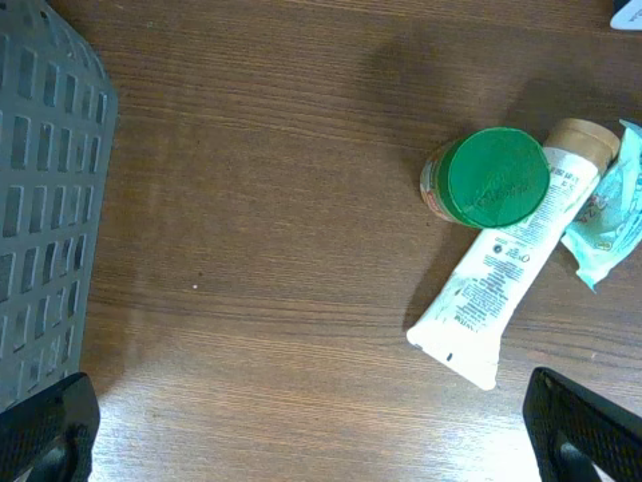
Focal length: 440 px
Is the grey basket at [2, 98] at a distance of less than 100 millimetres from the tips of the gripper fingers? Nope
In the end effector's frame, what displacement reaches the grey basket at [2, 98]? Left: 148 millimetres; up: 44 millimetres; forward: 141 millimetres
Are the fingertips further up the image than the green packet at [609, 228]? Nope
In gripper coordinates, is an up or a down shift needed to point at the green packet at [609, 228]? Down
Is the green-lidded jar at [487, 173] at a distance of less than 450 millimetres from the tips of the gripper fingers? Yep
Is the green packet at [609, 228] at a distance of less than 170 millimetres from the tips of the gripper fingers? Nope
